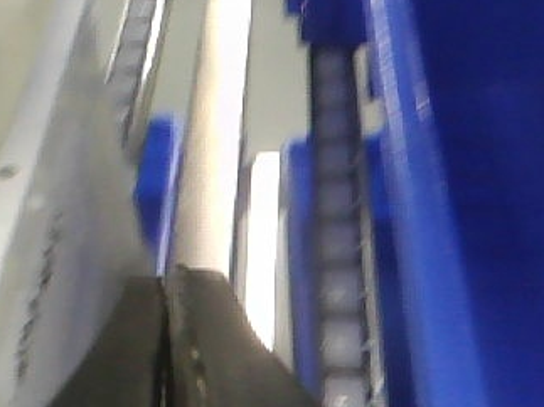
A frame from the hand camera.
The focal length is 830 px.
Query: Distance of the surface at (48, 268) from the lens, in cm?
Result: About 31.1 cm.
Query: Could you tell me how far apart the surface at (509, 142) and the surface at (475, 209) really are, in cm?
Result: About 7.2 cm.
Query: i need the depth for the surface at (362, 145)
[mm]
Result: About 603 mm.
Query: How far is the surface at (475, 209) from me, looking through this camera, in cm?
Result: About 54.8 cm.
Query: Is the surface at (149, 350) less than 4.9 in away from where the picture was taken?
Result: Yes.
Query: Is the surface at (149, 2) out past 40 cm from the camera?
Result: Yes.
